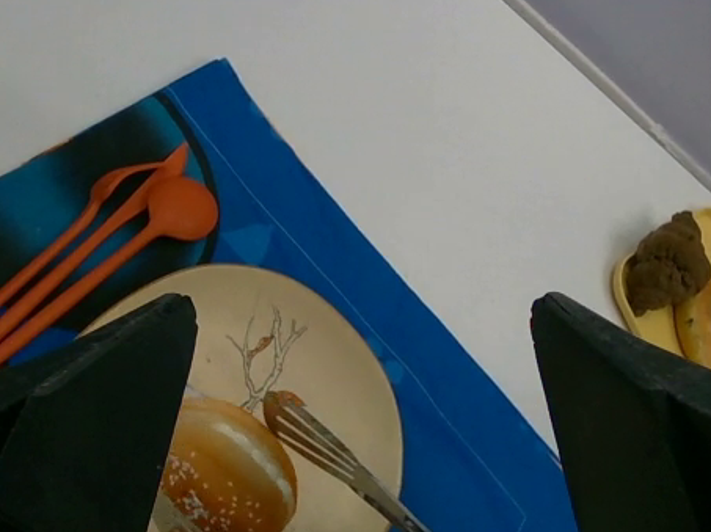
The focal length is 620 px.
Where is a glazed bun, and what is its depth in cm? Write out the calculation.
Location: (228, 474)
Edge pixels: (187, 517), (266, 427)
Span in the image = sqrt((266 - 187)^2 + (517 - 427)^2) = 120 px
Actual span: about 5.2 cm
Distance from the camera = focal length * actual span / span in the image = 620 * 5.2 / 120 = 26.9 cm
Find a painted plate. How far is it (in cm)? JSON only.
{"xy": [269, 333], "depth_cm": 35.4}
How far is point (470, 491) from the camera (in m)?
0.400
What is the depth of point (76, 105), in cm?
35.1
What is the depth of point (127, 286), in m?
0.329
